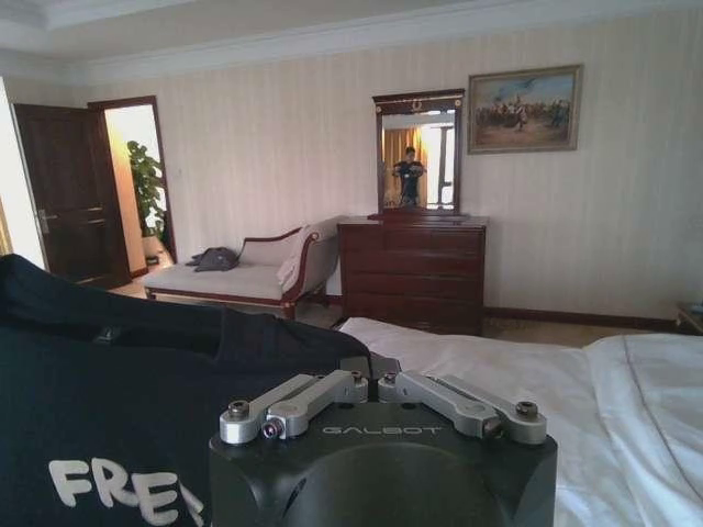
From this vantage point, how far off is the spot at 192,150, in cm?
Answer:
427
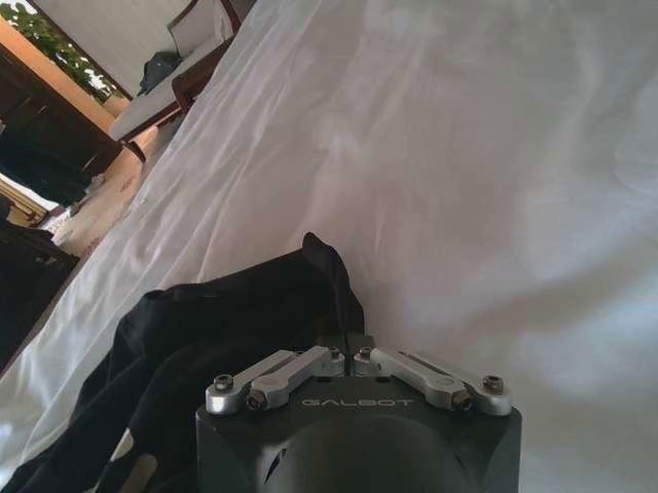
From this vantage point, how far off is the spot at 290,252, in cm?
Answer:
31
